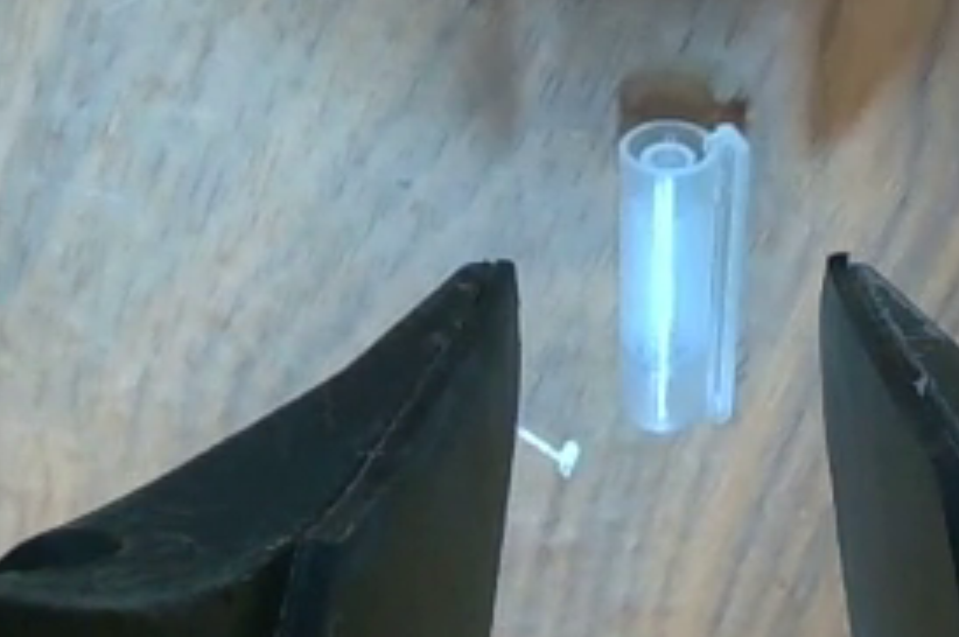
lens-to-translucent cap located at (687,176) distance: 16.1 centimetres
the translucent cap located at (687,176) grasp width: 1.5 centimetres
